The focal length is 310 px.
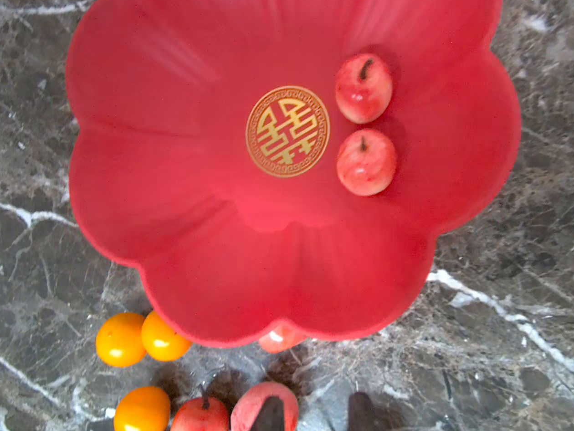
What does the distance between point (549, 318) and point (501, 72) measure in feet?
0.44

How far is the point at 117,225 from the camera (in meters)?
0.19

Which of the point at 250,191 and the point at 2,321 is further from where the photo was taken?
the point at 2,321

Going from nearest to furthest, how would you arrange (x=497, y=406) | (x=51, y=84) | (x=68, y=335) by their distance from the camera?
(x=497, y=406) < (x=68, y=335) < (x=51, y=84)

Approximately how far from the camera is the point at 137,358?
0.21 m

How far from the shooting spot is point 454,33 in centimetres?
16.3

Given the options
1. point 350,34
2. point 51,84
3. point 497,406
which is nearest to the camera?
point 497,406

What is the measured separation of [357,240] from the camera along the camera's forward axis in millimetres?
179

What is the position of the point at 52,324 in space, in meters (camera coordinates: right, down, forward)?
(-0.182, 0.080, 0.253)

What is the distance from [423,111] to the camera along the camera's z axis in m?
0.18

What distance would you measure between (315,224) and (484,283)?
112 mm

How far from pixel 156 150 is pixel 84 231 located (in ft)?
0.21

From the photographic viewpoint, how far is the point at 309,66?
0.720 ft

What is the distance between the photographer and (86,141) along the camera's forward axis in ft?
0.66

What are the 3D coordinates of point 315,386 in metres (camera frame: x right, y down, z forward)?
(0.020, 0.106, 0.195)

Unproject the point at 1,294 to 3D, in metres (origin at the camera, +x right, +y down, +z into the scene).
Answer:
(-0.230, 0.061, 0.268)

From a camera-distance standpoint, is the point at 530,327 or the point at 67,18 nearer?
the point at 530,327

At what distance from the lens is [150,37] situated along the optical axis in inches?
8.66

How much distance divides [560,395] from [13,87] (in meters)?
0.45

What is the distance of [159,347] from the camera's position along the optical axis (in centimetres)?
19.7

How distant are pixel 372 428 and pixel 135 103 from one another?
0.22 meters

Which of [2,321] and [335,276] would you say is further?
[2,321]

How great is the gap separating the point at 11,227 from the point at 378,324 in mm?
302
